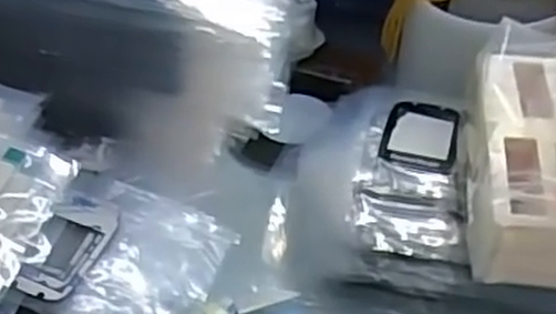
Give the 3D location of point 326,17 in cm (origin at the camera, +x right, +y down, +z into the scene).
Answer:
(3.1, -9.5, 57.6)

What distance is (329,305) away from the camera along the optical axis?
40.0cm

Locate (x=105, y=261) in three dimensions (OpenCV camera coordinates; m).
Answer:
(-0.076, 0.046, 0.348)

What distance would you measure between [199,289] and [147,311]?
1.03 inches

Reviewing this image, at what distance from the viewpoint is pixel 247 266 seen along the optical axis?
400mm

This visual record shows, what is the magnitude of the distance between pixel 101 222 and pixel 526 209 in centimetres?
18.0

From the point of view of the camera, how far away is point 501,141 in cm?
36.9

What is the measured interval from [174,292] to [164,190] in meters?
0.070

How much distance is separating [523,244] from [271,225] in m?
0.121

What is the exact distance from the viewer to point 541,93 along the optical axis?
38.8 centimetres

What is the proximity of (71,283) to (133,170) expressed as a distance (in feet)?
0.301

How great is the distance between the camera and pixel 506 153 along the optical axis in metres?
0.369

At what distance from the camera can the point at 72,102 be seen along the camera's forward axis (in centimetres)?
42.3

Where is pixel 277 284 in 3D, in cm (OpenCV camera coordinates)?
(-0.1, 6.3, 40.1)

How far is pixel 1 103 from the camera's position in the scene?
1.129 ft

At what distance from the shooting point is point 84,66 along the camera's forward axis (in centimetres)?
41.0

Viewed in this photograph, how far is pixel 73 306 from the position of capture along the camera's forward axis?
0.333 meters

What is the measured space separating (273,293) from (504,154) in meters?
0.123
